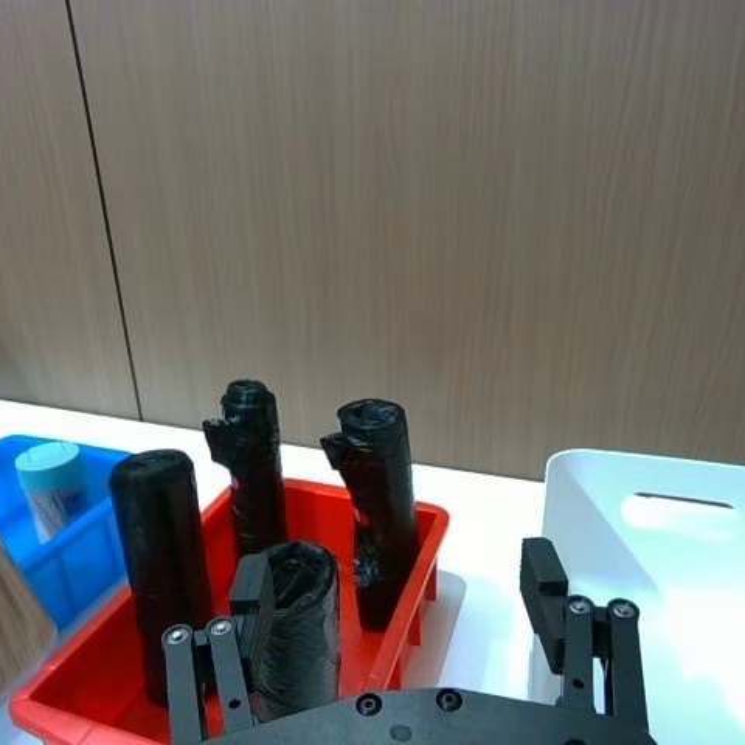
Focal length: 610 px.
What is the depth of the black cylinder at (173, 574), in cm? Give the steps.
Physical size ≈ 4.2 cm
Edges: (130, 581), (207, 570)
Size in the image = √((207 - 130)² + (581 - 570)²) = 78 px
Depth = focal length × physical size / size in the image = 610 × 4.2 / 78 = 32.8 cm
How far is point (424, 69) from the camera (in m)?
0.520
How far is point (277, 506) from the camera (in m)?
0.461
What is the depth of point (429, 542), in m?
0.420
